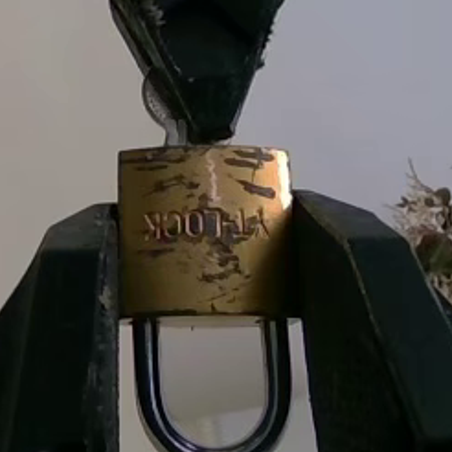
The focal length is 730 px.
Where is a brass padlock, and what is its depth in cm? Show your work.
Pixel: (201, 210)
Edge pixels: (204, 146), (204, 316)
Size in pixels = 316 - 146 = 170 px
True size ≈ 2.3 cm
Distance from the camera = focal length × true size / size in pixels = 730 × 2.3 / 170 = 9.9 cm
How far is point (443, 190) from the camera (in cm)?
64.2
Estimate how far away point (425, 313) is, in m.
0.069
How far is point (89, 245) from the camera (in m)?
0.083
